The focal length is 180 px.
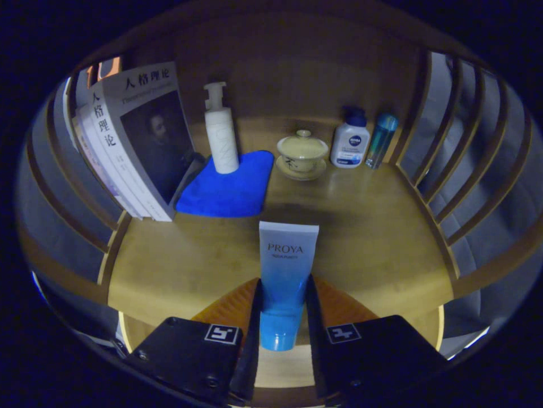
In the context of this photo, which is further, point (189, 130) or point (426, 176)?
point (189, 130)

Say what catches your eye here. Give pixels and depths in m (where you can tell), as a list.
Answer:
- dark blue cap (356,118): 0.232 m
- slatted wooden side rail (76,217)
- tall white pump bottle (221,135): 0.254 m
- saucer (302,176): 0.282 m
- wooden back panel (288,68)
- wooden countertop (373,238): 0.211 m

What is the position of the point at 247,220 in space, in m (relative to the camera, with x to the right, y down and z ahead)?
(-0.033, 0.025, 0.244)

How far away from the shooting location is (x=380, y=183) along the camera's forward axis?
28.7cm

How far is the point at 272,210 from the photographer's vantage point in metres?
0.254

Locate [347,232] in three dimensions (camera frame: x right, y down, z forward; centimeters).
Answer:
(9.9, 4.2, 22.2)

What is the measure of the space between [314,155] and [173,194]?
226mm

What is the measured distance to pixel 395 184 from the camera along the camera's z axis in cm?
28.4

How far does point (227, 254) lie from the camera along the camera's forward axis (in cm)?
20.9

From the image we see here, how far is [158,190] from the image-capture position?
219 mm

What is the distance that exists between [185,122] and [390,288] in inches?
16.66

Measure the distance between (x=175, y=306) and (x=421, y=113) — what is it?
49.5cm

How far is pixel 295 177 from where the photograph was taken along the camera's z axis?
0.285 meters

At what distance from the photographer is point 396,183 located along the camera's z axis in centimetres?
28.5

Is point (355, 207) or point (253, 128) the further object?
point (253, 128)

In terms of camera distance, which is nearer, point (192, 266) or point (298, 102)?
point (192, 266)

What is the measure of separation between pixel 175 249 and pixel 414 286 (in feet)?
1.045

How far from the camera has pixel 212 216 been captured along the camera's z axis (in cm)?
25.0
